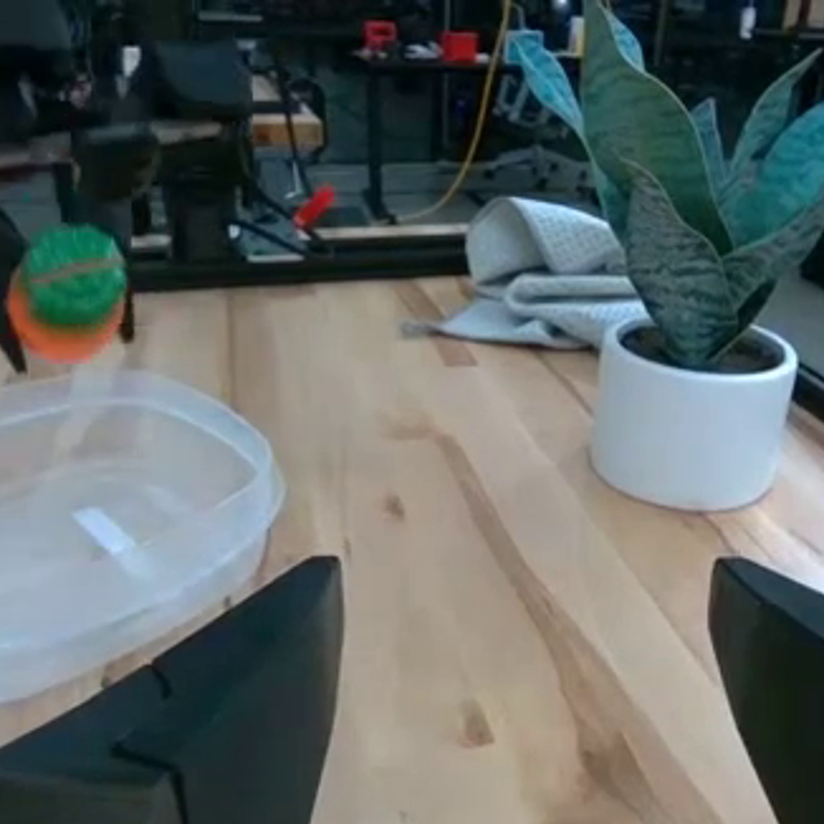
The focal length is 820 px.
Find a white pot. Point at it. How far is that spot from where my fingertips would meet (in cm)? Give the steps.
Where the fingertips would meet: pixel (551, 591), depth ≈ 10.9 cm
White pot: pixel (686, 425), depth ≈ 39.7 cm
Ahead = object depth − fingertip depth = 39.7 − 10.9 = 28.8 cm
Right of the fingertips ≈ 9.3 cm
Down from the fingertips ≈ -3.1 cm
Distance = √(ahead² + right² + down²) = √(28.8² + 9.3² + (-3.1)²) = 30.4 cm
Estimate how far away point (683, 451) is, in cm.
40.4
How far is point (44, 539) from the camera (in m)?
0.368
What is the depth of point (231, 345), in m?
0.590
